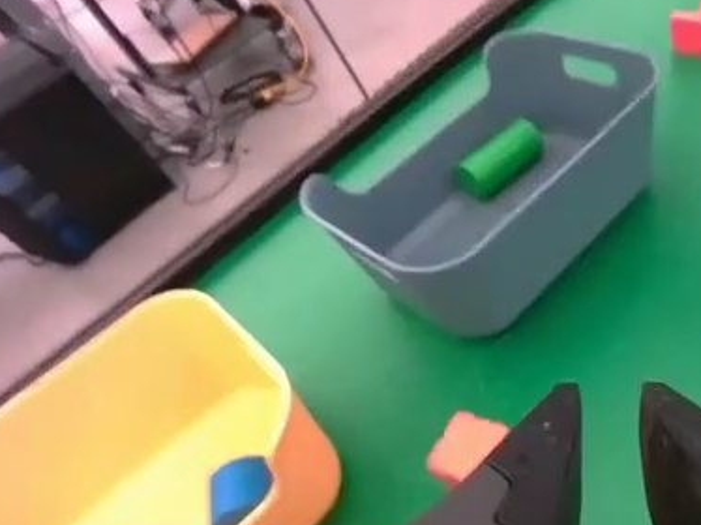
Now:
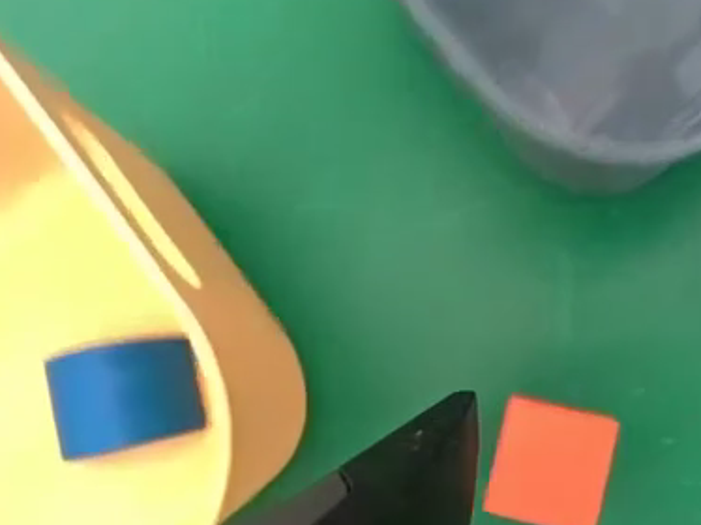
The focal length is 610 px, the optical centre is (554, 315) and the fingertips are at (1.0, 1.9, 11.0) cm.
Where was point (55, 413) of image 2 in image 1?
[210, 498]
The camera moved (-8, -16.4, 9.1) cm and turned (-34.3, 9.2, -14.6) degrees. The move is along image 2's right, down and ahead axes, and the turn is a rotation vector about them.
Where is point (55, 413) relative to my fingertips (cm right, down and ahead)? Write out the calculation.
Match in image 1: (210, 498)
Lens distortion: small
Without the rotation = (210, 498) rotated by (34.3, -9.2, 14.6) degrees = (52, -3)
Parallax in y = -3 - 413 = -416 px
Pixels from centre = -3 - 315 = -318 px
Depth = (focal length * move down - pixels from centre * move ahead) / parallax = (610 * (-16.4) - (-318) * 9.1) / (-416) = (-10004 - (-2893.8)) / (-416) = -7110.2 / (-416) = 17.1 cm
Right of the camera ~ -14.2 cm
Down from the camera ~ 2.8 cm
Offset = (right, down, depth) - fingertips = (-14.2, 2.8, 17.1) - (1.0, 1.9, 11.0) = (-15.2, 0.9, 6.1) cm
Would closing now pinch that exact spot? no
